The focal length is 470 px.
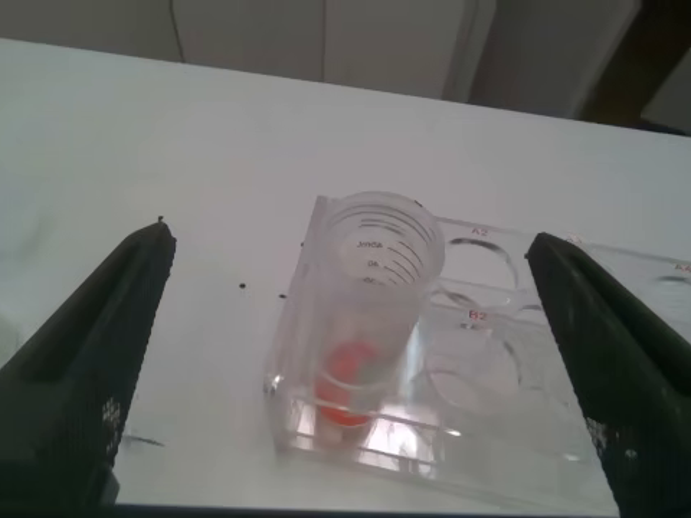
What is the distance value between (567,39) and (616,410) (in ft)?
3.353

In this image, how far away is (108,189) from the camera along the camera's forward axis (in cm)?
26.1

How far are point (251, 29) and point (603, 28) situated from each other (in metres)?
0.756

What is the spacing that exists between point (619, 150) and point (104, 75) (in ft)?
1.138

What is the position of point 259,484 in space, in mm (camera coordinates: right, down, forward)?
(-34, 90, 183)

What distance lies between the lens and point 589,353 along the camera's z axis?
9.8 cm

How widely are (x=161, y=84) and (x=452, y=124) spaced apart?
19.8 centimetres

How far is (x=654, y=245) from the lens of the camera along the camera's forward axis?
270 mm

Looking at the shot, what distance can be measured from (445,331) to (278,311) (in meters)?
0.094

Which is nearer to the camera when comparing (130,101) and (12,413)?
(12,413)

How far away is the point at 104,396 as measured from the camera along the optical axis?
82 mm

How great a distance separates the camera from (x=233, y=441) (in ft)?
0.628

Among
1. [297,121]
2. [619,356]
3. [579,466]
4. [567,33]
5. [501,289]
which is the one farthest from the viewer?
[567,33]

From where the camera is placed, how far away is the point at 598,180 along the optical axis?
29.3 cm

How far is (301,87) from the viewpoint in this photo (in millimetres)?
320

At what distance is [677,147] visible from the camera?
1.029 feet

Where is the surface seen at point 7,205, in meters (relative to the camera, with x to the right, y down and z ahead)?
(-0.191, -0.030, 0.249)

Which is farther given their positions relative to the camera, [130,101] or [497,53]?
[497,53]

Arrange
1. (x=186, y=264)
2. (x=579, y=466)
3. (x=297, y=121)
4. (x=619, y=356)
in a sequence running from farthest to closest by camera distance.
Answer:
(x=297, y=121)
(x=186, y=264)
(x=579, y=466)
(x=619, y=356)

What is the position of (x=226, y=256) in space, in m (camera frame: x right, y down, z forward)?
(-0.063, -0.001, 0.242)

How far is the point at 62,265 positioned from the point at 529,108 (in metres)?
1.064

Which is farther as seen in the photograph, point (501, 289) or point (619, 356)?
point (501, 289)

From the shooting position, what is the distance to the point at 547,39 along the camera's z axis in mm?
950
